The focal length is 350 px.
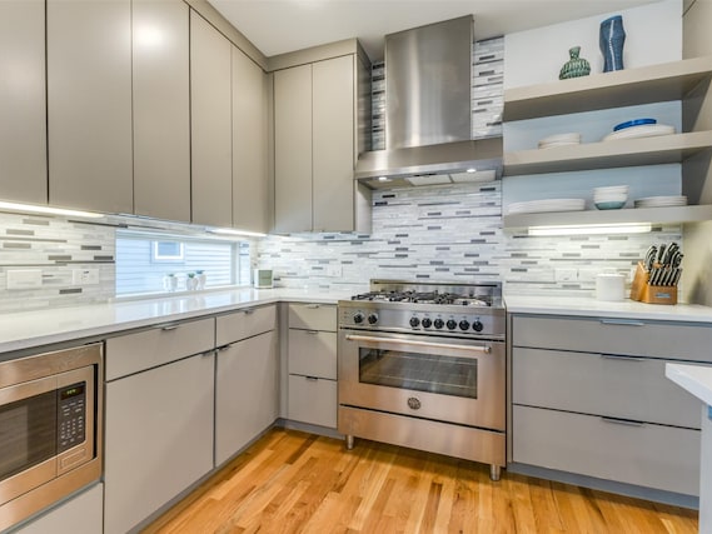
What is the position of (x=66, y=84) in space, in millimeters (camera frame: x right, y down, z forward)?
(-1178, -745, 1418)

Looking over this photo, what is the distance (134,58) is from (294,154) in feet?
3.85

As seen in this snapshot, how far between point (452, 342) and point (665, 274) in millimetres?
1203

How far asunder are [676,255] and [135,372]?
2736 millimetres

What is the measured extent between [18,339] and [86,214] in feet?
2.54

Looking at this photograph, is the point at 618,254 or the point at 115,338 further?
the point at 618,254

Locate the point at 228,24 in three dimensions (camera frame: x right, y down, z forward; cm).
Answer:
(-84, -159, 230)

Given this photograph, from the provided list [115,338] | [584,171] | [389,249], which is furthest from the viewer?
[389,249]

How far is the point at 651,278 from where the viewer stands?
6.48 feet

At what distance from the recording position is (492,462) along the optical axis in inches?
75.2

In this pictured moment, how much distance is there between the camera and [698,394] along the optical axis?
749 millimetres

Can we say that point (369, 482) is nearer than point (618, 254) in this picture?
Yes

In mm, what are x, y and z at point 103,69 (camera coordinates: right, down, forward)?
(-1125, -881, 1552)

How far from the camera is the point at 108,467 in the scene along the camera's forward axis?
4.33 feet

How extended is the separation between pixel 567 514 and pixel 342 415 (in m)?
1.23

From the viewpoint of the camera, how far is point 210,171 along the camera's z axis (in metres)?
2.19

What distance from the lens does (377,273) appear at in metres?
2.81

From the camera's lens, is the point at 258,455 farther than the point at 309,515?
Yes

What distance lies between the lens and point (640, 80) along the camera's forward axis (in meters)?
1.92

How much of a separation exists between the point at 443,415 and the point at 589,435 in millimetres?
711

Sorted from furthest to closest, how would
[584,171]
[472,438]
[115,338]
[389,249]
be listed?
[389,249], [584,171], [472,438], [115,338]

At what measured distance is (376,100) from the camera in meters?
2.81

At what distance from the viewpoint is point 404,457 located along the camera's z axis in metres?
2.16
